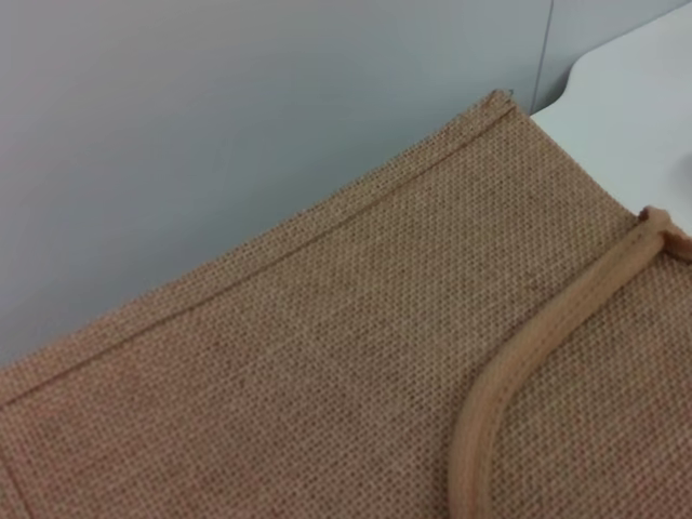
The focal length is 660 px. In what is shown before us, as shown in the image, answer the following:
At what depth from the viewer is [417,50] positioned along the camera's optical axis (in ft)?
1.040

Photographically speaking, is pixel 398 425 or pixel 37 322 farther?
pixel 37 322

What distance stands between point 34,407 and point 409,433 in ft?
0.422

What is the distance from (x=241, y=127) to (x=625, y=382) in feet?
0.587

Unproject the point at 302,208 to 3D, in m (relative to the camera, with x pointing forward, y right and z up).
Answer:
(0.327, -0.018, 0.027)

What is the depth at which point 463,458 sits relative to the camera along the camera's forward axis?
21.1 cm

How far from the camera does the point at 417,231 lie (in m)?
0.268

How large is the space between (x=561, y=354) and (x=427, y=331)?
4.8 centimetres

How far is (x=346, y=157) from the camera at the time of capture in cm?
32.7

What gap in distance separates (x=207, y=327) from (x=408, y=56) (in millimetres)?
162

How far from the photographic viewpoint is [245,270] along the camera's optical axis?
259mm

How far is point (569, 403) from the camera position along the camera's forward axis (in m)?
0.227

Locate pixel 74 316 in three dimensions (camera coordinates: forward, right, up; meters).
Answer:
(0.281, -0.112, -0.023)

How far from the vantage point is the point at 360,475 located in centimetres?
21.2

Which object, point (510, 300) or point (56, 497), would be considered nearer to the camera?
point (56, 497)

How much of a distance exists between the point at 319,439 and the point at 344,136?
0.509 ft

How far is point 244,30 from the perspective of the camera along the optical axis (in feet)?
0.839

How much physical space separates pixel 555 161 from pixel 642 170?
0.065 m

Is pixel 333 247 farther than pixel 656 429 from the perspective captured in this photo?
Yes

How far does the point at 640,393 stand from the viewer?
230 mm

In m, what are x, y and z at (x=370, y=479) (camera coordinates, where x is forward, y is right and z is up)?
(0.211, 0.010, -0.069)
